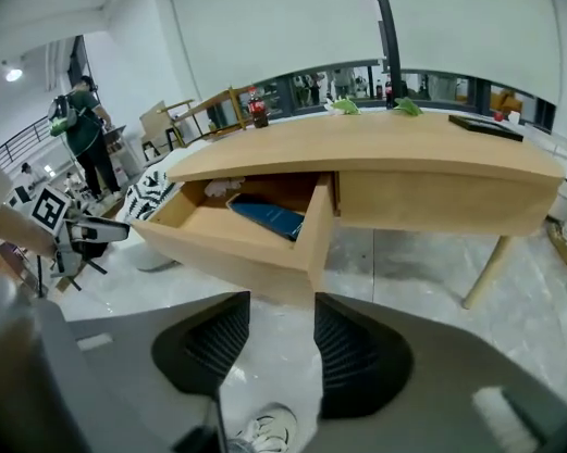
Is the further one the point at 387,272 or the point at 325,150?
the point at 387,272

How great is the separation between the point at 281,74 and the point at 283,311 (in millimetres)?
1512

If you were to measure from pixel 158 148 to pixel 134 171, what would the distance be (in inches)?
46.33

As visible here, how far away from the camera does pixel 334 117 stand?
397 mm

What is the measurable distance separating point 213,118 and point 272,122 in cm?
85.0

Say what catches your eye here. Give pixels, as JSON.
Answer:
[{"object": "drawer", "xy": [244, 241]}]

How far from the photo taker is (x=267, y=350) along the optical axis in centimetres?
41.7

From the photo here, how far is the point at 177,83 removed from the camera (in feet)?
3.43

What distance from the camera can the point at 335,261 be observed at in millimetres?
568

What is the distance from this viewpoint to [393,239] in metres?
0.56

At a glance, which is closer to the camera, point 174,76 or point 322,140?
point 322,140

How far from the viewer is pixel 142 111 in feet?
4.54

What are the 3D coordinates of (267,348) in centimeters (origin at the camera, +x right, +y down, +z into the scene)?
(-4.5, 34.8, 42.1)

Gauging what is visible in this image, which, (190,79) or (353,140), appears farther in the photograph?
(190,79)

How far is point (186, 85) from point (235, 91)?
3.117ft

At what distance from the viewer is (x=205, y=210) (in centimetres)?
36.3

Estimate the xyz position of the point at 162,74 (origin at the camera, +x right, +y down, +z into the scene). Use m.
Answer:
(-1.206, -1.462, 0.996)

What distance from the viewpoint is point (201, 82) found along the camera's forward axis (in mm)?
1159
